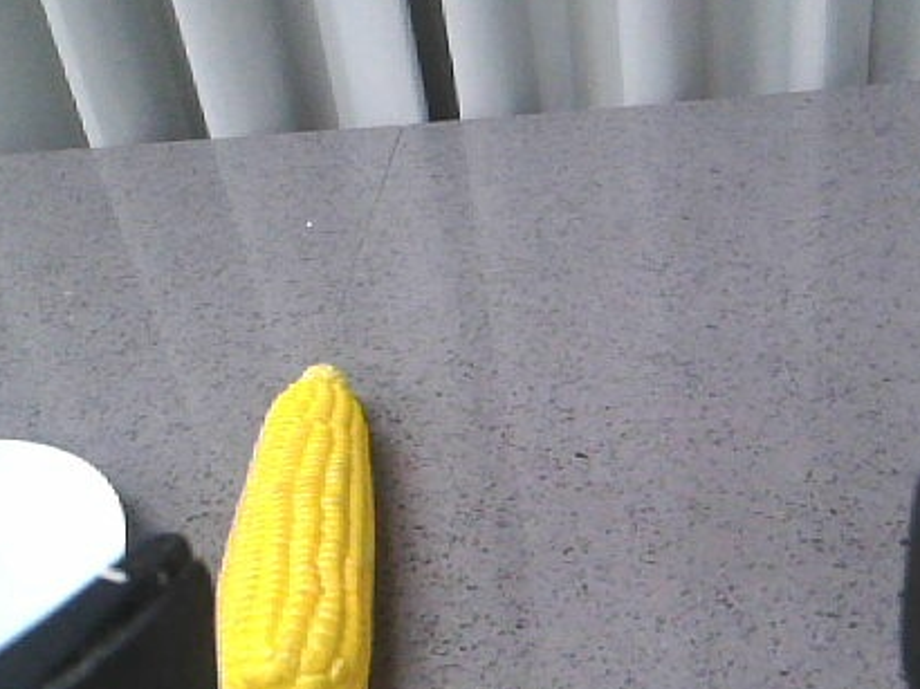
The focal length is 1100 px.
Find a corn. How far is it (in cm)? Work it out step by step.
Position in the image: (295, 580)
Endpoints: (226, 560), (371, 564)
Size in pixels = √((371 - 226)² + (564 - 560)²) = 145 px
Physical size ≈ 4.6 cm
Depth = focal length · physical size / size in pixels = 1100 · 4.6 / 145 = 34.9 cm
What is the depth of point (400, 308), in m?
0.56
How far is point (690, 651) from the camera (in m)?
0.36
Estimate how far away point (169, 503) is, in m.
0.45
